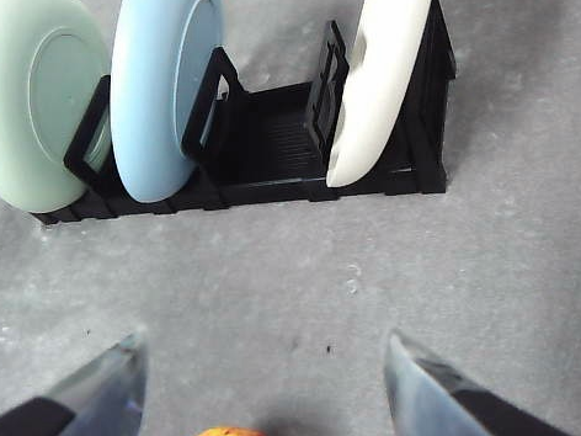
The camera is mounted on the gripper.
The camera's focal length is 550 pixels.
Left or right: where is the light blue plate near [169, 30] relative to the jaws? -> Should be left.
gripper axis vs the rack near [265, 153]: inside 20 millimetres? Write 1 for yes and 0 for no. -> 0
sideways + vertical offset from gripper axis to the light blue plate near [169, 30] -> You'd move 60 millimetres to the left and 68 millimetres up.
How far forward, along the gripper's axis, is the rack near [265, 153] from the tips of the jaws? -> Estimated 349 millimetres.
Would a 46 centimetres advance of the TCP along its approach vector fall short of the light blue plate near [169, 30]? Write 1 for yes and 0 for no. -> 0
